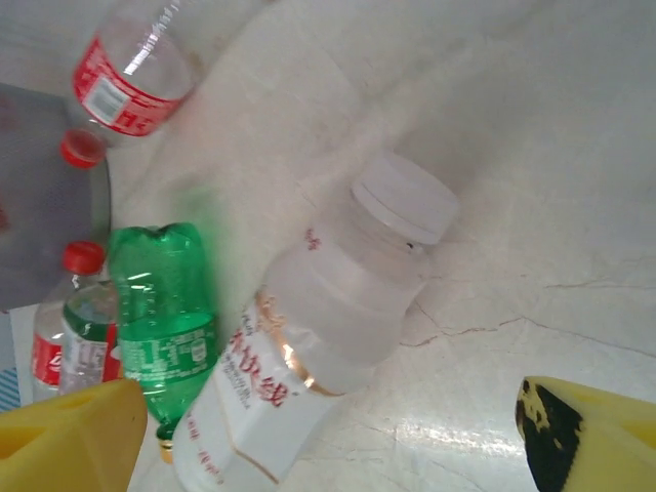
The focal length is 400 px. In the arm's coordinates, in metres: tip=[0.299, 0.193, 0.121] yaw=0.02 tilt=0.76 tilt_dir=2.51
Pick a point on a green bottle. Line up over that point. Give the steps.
Green bottle: at (160, 272)
Where the gripper would land: (474, 320)
Error right in the image ≈ -0.177 m
Error up in the image ≈ 0.017 m
Image right, in the arm's axes = (cos(yaw), sin(yaw)) = (cos(0.02), sin(0.02)) = (1.000, 0.020)
Image up, in the arm's axes = (-sin(yaw), cos(yaw)) = (-0.020, 1.000)
Move = error right * image right + error up * image up = -0.177 * (1.000, 0.020) + 0.017 * (-0.020, 1.000) = (-0.177, 0.013) m
New position = tip + move = (0.299, 0.193) + (-0.177, 0.013) = (0.122, 0.206) m
Length of the move = sqrt((-0.177)^2 + 0.013^2) = 0.177 m
Lined up before the move (within 0.02 m)? 0.177 >= 0.02, so no
